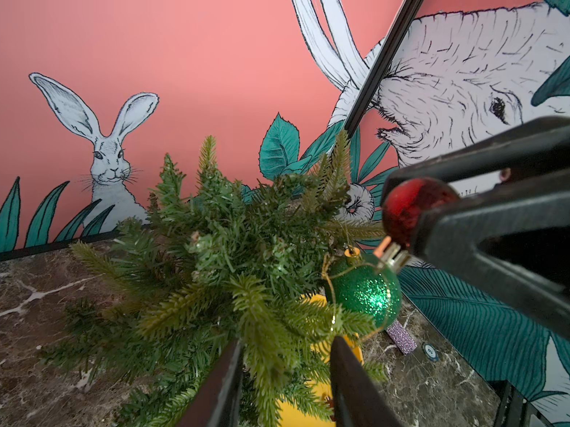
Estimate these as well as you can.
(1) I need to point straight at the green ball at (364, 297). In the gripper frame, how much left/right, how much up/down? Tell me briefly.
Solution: Move the gripper 5.6 cm right and 4.0 cm down.
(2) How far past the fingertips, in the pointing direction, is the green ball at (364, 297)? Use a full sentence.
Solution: The axial distance from the jaws to the green ball at (364, 297) is 6.5 cm.
